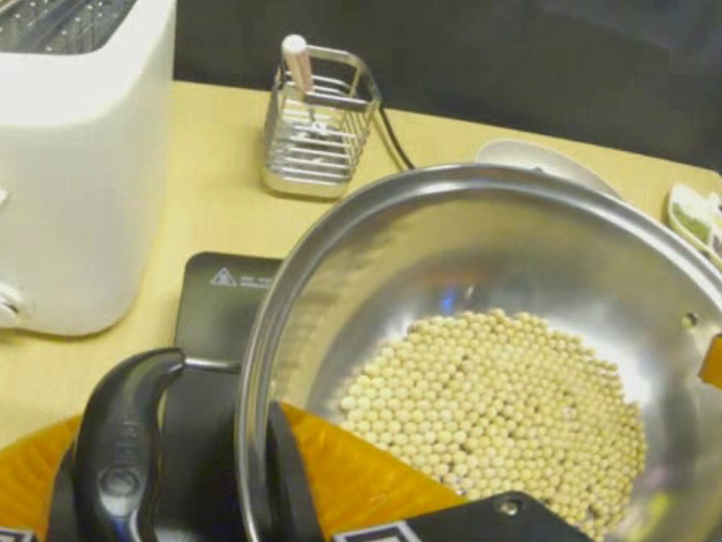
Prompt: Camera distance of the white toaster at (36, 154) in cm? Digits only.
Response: 14.4

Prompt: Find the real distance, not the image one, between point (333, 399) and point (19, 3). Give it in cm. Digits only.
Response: 29.2

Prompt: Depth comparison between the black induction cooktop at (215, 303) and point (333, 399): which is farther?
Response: black induction cooktop at (215, 303)

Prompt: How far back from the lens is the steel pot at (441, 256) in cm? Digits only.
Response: 24.9

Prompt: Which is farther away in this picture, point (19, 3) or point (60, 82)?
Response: point (19, 3)

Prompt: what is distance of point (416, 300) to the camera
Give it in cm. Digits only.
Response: 24.8

